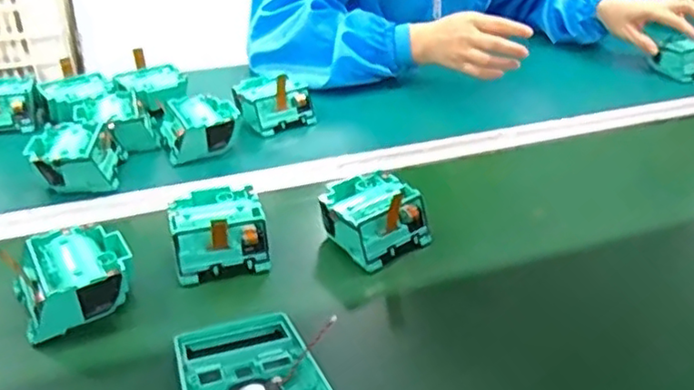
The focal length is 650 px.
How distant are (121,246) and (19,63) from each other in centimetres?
97.3

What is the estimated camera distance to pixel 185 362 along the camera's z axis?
0.420m

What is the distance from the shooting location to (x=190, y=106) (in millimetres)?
694

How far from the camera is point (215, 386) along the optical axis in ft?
1.327

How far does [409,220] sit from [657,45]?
1.837 feet

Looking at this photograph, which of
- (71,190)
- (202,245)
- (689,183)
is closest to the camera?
(202,245)

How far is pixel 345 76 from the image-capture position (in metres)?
0.805

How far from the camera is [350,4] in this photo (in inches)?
36.16

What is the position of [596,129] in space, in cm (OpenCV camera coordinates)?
(29.4, -7.8, 76.5)

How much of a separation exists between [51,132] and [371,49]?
0.390 meters

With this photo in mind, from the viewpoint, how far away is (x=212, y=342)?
0.447 m

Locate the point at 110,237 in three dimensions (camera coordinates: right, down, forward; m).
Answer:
(-0.184, 0.033, 0.505)

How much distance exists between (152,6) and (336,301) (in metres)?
1.117

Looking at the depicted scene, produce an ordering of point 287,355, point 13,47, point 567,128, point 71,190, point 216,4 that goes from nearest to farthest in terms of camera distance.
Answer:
1. point 287,355
2. point 71,190
3. point 567,128
4. point 13,47
5. point 216,4

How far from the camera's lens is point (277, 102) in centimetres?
72.5

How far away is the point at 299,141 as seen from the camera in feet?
2.407

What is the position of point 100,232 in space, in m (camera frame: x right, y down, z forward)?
(-0.193, 0.029, 0.508)

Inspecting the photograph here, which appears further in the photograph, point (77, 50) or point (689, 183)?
point (77, 50)

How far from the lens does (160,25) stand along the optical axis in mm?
1426

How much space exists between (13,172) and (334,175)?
0.361 m

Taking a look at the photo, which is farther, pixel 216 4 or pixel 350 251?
pixel 216 4

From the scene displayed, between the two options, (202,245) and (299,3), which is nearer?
(202,245)

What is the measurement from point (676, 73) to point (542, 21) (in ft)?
0.744
